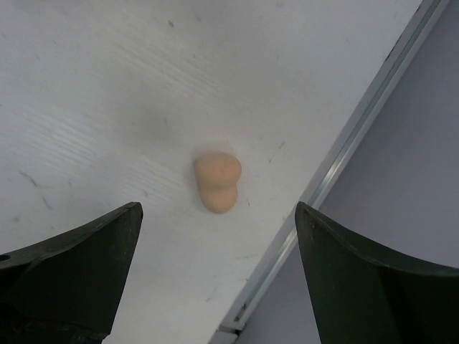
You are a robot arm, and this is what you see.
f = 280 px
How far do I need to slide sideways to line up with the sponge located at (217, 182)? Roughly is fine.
4 mm left.
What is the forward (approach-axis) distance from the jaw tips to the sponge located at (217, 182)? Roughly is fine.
58 mm.
